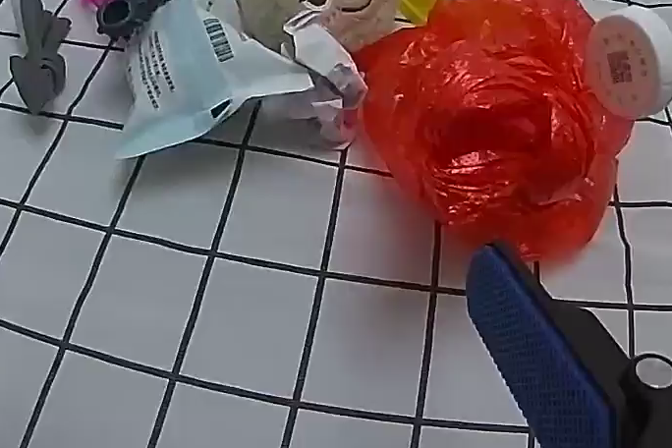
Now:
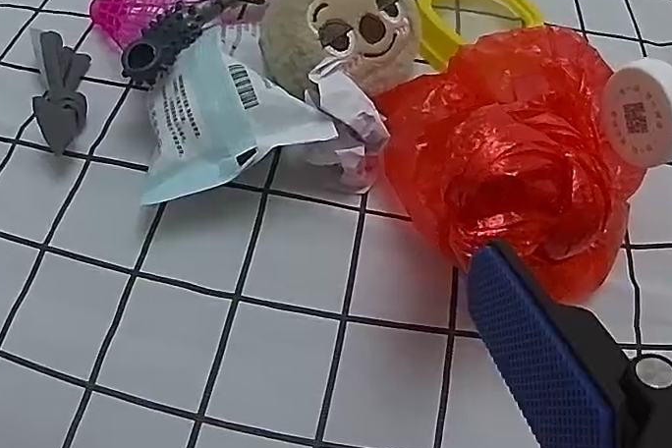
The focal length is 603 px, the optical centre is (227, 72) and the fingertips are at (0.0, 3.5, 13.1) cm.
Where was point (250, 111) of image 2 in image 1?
[224, 64]
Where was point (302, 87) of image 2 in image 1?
[278, 41]
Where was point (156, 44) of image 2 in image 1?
[131, 0]
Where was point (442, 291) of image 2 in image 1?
[424, 247]
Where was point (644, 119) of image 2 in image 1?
[628, 67]
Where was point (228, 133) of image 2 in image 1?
[202, 86]
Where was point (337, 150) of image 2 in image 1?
[314, 103]
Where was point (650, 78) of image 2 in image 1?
[634, 24]
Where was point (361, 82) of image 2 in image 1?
[339, 36]
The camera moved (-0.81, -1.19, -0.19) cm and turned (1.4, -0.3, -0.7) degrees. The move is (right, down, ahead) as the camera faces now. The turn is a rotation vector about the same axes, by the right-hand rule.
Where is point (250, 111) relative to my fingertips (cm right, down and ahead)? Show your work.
Same point in image 1: (224, 64)
Lens distortion: small
With the camera's turn undone = (224, 64) rotated by (-1.4, 0.3, 0.7) degrees = (227, 79)
Shift in y = 79 - 111 = -32 px
Pixels from centre = 79 - 72 = 7 px
Depth = (focal length * move down - pixels from centre * move ahead) / shift = (603 * (-1.19) - 7 * (-0.19)) / (-32) = (-717.57 - (-1.33)) / (-32) = -716.24 / (-32) = 22.4 cm
Right of the camera = (x - centre x) * depth / focal length = (250 - 227) * 22.4 / 603 = 0.9 cm
Down from the camera = (y - centre y) * depth / focal length = (111 - 72) * 22.4 / 603 = 1.4 cm
From the fingertips = (right, down, depth) - fingertips = (0.9, 1.4, 22.4) - (0.0, 3.5, 13.1) = (0.9, -2.1, 9.3) cm
Between the fingers? no
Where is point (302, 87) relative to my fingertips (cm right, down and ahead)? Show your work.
Same point in image 1: (278, 41)
Lens distortion: small
With the camera's turn undone = (278, 41) rotated by (-1.4, 0.3, 0.7) degrees = (281, 56)
Shift in y = 56 - 87 = -31 px
Pixels from centre = 56 - 72 = -16 px
Depth = (focal length * move down - pixels from centre * move ahead) / shift = (603 * (-1.19) - (-16) * (-0.19)) / (-31) = (-717.57 - 3.04) / (-31) = -720.61 / (-31) = 23.2 cm
Right of the camera = (x - centre x) * depth / focal length = (302 - 227) * 23.2 / 603 = 2.9 cm
Down from the camera = (y - centre y) * depth / focal length = (87 - 72) * 23.2 / 603 = 0.6 cm
From the fingertips = (right, down, depth) - fingertips = (2.9, 0.6, 23.2) - (0.0, 3.5, 13.1) = (2.9, -2.9, 10.1) cm
Between the fingers? no
